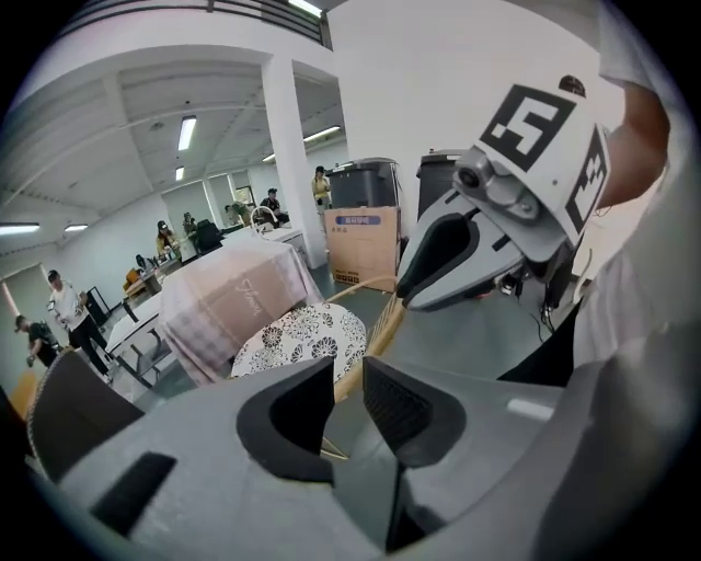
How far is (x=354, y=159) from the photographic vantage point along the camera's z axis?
1853mm

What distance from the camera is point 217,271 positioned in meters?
0.619

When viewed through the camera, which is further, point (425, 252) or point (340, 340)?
point (340, 340)

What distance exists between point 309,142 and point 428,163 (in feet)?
17.385

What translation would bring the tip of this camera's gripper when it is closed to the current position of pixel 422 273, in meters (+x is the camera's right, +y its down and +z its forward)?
(0.063, -0.057, 0.047)

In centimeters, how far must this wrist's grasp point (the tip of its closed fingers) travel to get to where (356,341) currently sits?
36.9

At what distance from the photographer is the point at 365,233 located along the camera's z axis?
125.6 cm

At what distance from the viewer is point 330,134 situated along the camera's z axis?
12.912 feet

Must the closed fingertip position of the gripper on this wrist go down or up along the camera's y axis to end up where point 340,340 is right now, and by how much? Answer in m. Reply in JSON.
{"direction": "down", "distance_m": 0.137}

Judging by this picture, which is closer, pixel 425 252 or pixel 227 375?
pixel 425 252

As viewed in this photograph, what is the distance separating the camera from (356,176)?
123.0 cm

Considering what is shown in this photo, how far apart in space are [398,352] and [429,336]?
243mm

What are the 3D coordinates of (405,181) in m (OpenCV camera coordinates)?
(0.603, -1.050, 1.617)

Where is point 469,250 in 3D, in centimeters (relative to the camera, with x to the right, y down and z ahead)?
(9.1, -2.0, 11.0)

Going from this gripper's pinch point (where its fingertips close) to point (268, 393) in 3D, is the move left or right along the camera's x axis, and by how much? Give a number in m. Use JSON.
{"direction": "left", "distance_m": 0.039}

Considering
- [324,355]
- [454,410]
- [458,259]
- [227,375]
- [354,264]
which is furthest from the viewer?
[354,264]

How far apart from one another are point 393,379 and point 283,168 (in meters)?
1.863

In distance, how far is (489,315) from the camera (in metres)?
1.028

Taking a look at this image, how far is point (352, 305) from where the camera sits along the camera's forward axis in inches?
52.16

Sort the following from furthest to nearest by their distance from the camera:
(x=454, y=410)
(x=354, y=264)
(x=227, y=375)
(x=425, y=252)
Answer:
(x=354, y=264), (x=227, y=375), (x=425, y=252), (x=454, y=410)

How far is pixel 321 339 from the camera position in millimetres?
502

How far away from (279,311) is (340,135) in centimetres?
519.0

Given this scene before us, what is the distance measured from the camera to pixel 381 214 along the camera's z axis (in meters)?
1.123

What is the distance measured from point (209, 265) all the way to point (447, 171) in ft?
4.826

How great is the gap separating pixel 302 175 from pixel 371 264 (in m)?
1.116

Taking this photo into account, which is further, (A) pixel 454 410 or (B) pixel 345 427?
(B) pixel 345 427

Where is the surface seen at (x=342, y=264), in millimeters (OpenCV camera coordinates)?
(-79, -115, 1525)
